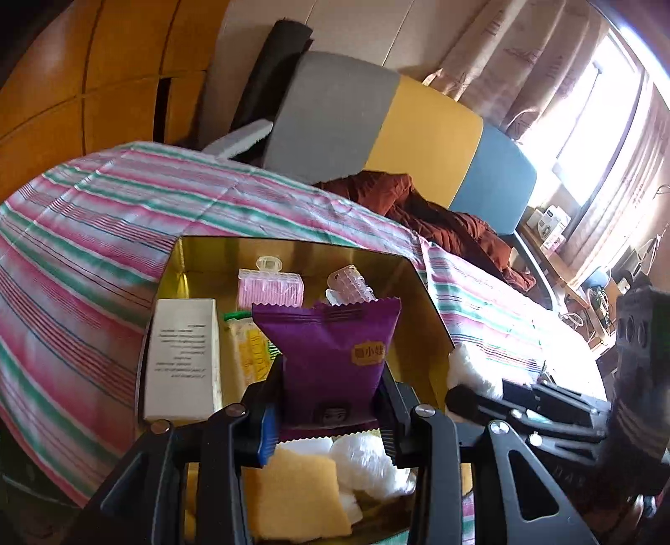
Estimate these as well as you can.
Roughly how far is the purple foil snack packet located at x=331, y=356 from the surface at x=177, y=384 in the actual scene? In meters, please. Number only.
0.117
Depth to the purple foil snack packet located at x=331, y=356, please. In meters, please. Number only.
0.088
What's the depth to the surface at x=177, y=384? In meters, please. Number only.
0.138
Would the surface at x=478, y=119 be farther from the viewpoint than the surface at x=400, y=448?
yes
